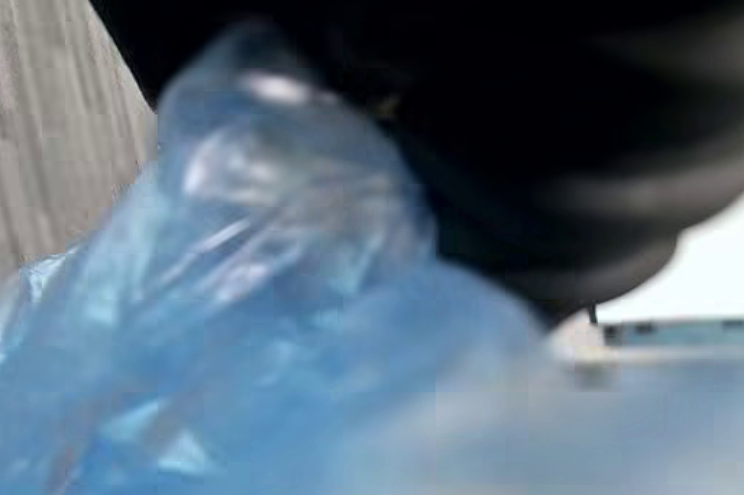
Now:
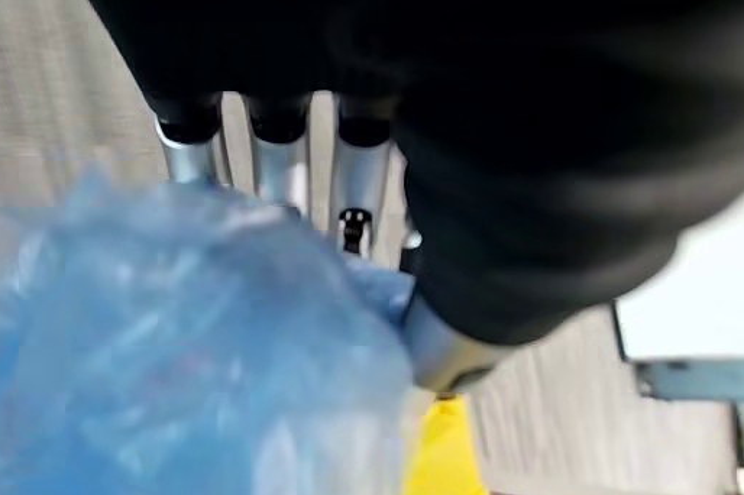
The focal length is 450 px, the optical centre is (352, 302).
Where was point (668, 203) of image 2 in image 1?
on the gripper
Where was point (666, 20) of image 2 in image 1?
on the gripper
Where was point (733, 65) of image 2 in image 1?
on the gripper
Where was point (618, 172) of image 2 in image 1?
on the gripper
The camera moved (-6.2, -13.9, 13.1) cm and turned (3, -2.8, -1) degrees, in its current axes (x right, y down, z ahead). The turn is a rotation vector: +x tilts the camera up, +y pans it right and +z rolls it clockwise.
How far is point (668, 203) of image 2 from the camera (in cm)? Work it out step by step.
Match in image 1: it moves with the camera, so can't triangulate
Estimated depth ≈ 6.0 cm
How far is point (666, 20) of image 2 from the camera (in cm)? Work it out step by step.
Match in image 1: it moves with the camera, so can't triangulate
Estimated depth ≈ 4.6 cm
